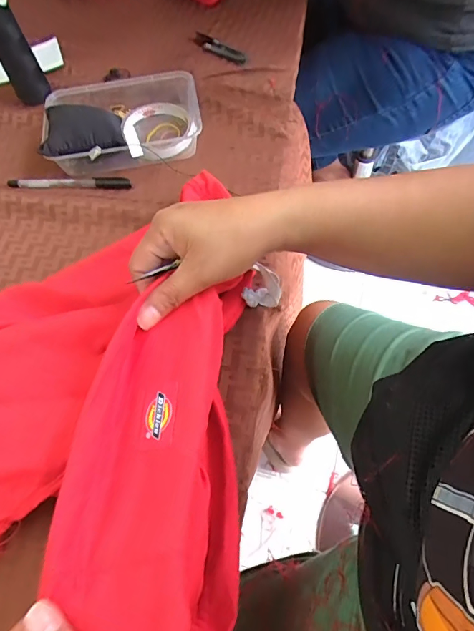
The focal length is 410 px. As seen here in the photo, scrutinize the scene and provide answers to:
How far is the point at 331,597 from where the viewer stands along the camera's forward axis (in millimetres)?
365

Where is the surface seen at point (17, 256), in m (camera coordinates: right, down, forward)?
(-0.223, -0.060, 0.417)

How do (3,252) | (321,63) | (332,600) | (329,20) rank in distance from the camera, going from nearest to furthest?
(332,600)
(3,252)
(321,63)
(329,20)

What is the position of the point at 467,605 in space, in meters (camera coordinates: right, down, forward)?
(0.113, 0.142, 0.201)

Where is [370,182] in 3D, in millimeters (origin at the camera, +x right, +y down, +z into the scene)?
(93, -93, 287)

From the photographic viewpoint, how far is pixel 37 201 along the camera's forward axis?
434mm

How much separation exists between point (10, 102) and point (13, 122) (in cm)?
4.1

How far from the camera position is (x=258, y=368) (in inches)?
13.09

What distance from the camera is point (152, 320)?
11.08 inches

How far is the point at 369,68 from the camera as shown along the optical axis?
0.683 meters

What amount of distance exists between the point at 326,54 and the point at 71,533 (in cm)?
75.9

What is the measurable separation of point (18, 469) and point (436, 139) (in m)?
1.192

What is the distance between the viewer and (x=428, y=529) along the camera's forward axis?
0.790 feet

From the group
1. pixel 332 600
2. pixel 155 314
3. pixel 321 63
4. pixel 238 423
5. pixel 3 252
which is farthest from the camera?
pixel 321 63

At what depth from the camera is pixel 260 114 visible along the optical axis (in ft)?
1.597

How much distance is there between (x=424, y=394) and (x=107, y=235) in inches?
12.98

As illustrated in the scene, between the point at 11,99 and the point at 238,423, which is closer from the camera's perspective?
the point at 238,423

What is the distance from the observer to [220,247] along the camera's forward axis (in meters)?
0.271

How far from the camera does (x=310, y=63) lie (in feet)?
2.205

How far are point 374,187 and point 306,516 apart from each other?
0.805 m

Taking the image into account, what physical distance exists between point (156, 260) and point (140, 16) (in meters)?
0.561

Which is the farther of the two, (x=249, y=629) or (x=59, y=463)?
(x=249, y=629)
